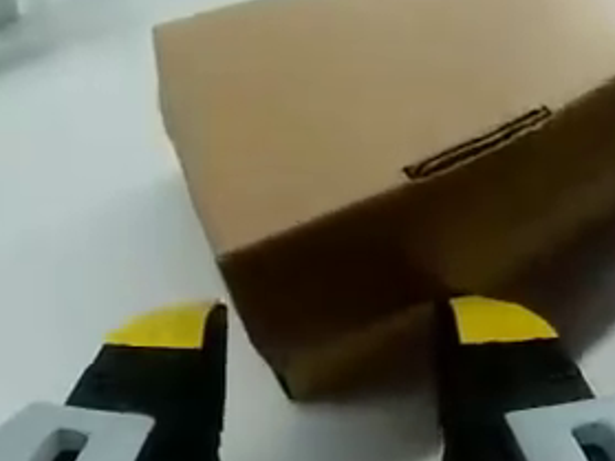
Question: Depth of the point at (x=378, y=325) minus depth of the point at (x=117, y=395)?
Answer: Around 0.048 m.

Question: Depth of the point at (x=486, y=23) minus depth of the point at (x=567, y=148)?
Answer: Around 0.024 m.

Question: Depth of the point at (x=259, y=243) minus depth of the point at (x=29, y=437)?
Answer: Around 0.025 m.

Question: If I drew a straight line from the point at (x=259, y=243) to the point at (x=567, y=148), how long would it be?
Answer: Around 0.084 m.

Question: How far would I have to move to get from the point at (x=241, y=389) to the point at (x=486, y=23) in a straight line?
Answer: Around 0.169 m.

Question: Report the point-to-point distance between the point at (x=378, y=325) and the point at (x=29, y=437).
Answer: Around 0.089 m.

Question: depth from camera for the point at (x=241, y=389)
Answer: Around 0.190 m.

